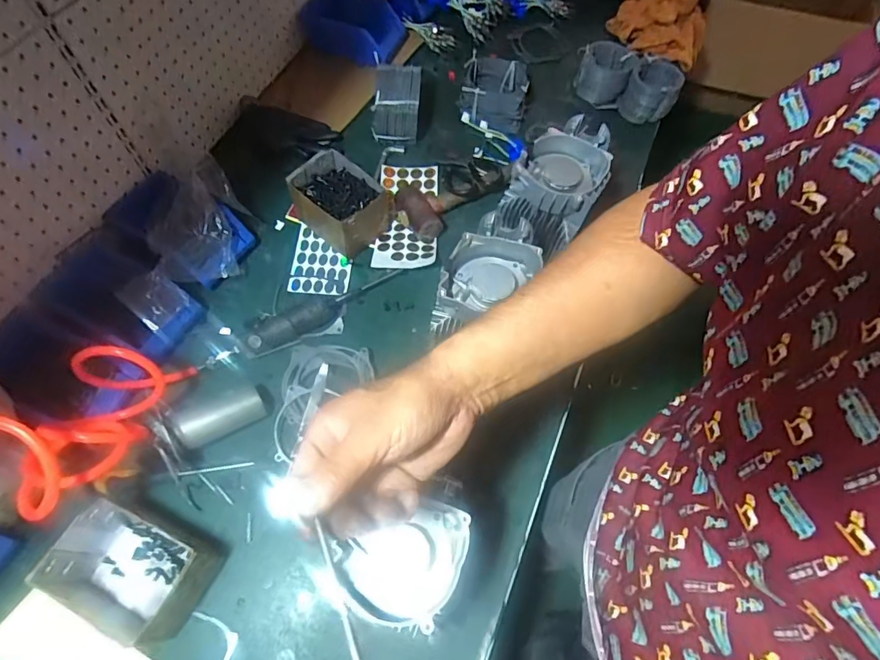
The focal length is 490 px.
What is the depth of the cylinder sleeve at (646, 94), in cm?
100.1
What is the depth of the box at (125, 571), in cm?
56.3
